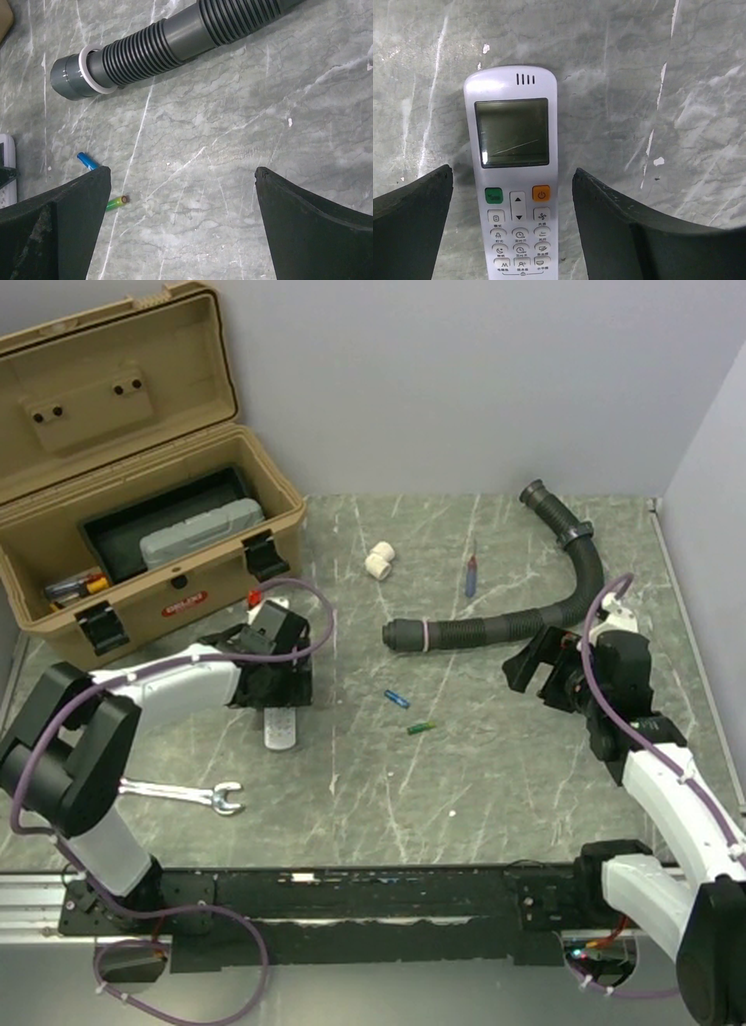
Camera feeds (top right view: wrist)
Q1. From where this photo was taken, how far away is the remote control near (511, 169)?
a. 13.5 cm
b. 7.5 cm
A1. a. 13.5 cm

